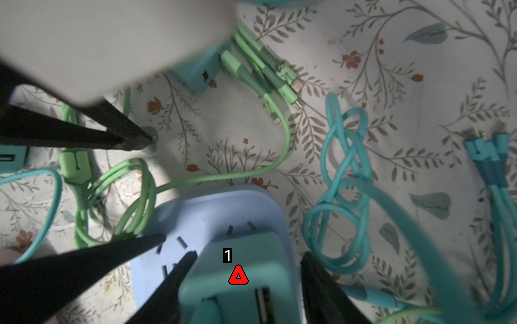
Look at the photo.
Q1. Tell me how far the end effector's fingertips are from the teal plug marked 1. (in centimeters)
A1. 3.5

